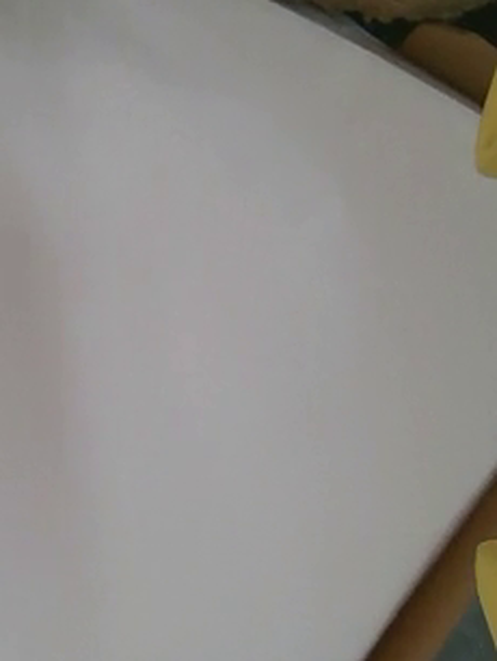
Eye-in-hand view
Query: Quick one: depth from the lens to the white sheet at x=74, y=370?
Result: roughly 6.0 inches
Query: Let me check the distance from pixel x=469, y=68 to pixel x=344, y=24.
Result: roughly 0.9 inches
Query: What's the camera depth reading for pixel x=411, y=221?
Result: roughly 5.9 inches
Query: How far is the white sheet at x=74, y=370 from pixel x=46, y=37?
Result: roughly 2.3 inches
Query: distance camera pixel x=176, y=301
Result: roughly 6.0 inches
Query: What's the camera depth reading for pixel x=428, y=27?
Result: roughly 6.1 inches
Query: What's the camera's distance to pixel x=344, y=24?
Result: roughly 5.8 inches
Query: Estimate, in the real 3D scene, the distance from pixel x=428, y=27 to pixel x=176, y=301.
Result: roughly 2.6 inches
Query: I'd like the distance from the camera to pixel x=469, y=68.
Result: roughly 5.9 inches
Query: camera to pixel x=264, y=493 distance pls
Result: roughly 6.2 inches
